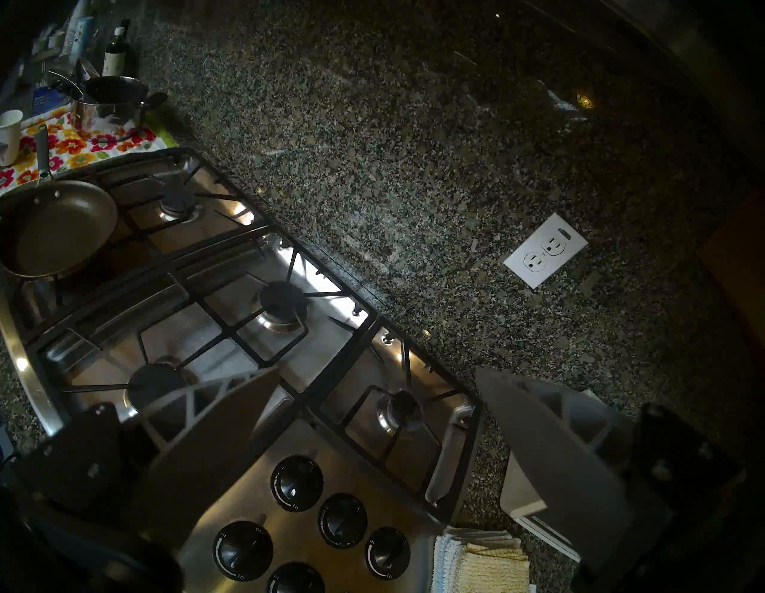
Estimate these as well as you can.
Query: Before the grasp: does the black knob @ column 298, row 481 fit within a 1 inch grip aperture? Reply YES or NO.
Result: NO
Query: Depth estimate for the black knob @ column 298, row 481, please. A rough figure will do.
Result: I'd say 13 inches.
